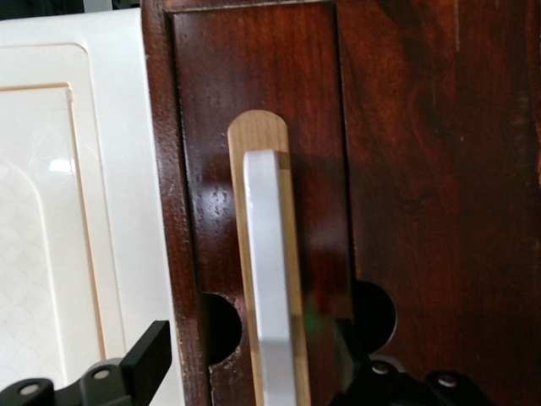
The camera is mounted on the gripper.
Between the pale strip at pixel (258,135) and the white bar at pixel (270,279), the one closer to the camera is the white bar.
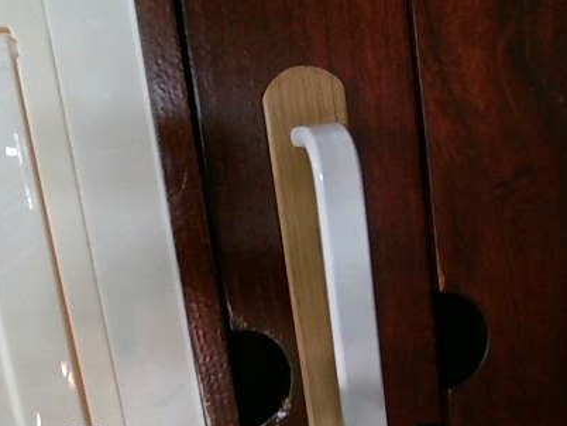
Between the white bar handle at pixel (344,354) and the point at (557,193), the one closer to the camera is the white bar handle at pixel (344,354).
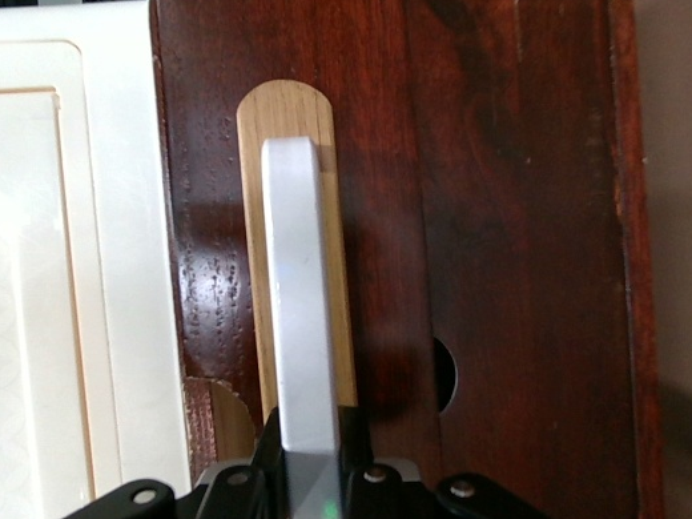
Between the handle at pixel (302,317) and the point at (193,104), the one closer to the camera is the handle at pixel (302,317).
